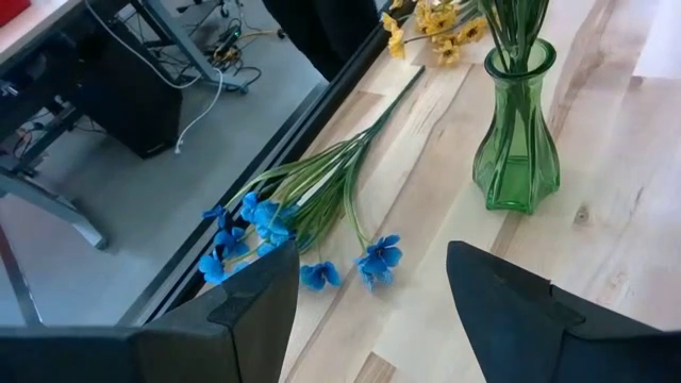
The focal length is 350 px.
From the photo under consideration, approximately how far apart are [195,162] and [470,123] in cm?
202.3

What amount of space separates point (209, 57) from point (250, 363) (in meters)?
3.043

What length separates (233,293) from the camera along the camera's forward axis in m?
0.070

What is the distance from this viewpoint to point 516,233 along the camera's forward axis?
0.880 feet

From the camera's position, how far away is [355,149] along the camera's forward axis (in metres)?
0.366

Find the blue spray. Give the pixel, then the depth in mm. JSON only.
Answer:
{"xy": [287, 230], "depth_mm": 322}

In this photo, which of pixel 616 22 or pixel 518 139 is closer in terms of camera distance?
pixel 518 139

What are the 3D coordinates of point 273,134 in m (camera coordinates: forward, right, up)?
(1.950, -0.393, 0.340)

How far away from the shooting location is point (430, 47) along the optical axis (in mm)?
429

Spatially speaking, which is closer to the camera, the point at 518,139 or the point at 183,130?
the point at 518,139

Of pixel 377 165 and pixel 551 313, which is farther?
pixel 377 165

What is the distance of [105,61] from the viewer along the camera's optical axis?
1948 millimetres

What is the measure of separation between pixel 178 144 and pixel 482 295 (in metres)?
2.469

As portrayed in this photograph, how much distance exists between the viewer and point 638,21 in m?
0.337

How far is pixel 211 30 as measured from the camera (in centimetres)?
298.0

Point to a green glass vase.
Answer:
(517, 134)

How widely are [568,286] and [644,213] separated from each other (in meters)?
0.078

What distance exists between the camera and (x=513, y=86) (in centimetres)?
20.1

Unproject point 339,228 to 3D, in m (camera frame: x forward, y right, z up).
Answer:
(0.330, -0.003, -0.032)
